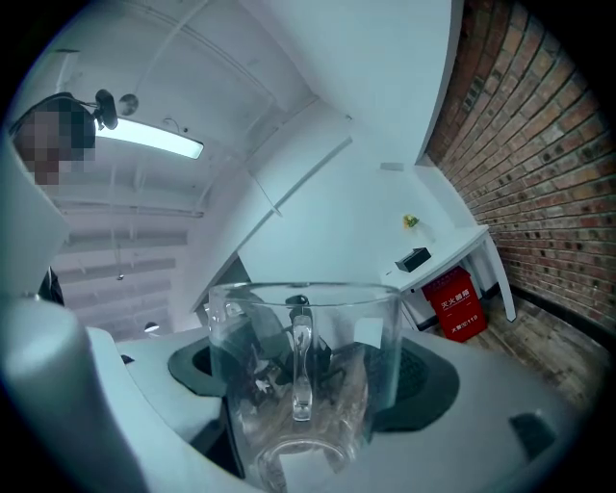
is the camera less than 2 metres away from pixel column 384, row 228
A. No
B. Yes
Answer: B
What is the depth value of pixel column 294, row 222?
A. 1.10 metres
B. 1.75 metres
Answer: B
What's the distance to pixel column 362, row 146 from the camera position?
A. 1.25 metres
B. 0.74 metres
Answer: A
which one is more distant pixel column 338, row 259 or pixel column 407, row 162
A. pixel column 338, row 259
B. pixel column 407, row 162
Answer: A
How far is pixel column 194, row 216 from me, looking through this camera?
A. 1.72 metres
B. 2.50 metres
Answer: B
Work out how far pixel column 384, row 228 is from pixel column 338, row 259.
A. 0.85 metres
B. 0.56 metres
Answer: B
